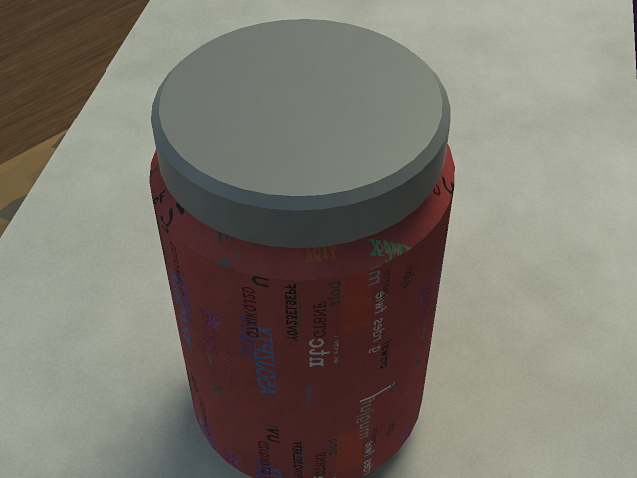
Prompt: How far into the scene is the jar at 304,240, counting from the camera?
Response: 18.1 cm

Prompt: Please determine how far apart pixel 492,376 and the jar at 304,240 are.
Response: 12.9 cm

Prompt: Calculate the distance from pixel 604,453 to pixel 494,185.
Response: 11.9 cm

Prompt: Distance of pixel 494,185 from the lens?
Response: 34.8 cm

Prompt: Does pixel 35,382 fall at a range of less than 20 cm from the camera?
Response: no

